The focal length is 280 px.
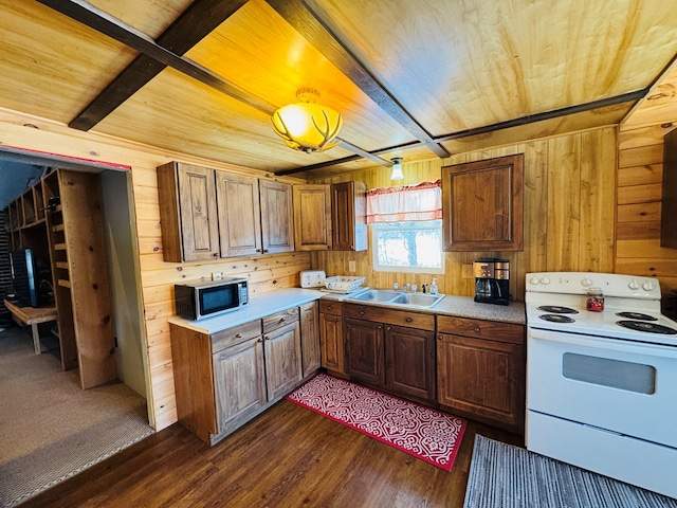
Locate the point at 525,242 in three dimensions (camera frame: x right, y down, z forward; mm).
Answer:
(1646, -98, 2439)

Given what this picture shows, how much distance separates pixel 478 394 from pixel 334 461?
120 centimetres

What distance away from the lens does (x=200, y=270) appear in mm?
2586

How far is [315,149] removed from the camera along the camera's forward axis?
5.06ft

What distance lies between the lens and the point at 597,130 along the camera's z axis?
214cm

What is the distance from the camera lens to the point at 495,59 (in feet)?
4.15

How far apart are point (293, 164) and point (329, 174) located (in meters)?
0.59

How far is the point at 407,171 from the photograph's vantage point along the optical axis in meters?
3.00

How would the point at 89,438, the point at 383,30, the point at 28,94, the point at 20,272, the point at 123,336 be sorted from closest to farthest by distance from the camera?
the point at 383,30, the point at 28,94, the point at 89,438, the point at 123,336, the point at 20,272

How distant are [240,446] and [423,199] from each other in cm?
271

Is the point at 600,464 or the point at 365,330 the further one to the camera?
the point at 365,330

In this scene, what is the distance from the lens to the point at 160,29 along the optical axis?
1.02 m

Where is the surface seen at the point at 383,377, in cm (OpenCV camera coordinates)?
(43, 117, 263)

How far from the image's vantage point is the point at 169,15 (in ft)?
3.18

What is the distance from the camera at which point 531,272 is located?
242cm

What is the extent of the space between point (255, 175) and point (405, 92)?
2095mm

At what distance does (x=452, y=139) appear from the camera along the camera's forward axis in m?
2.23

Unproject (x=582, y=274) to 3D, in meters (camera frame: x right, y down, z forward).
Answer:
(1.90, 0.16, 2.16)

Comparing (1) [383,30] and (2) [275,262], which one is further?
(2) [275,262]

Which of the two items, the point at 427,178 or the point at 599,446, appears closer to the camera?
the point at 599,446

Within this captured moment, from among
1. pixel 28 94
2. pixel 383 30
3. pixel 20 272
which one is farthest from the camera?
pixel 20 272

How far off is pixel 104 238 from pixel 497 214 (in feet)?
12.9

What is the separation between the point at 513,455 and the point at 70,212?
444 centimetres
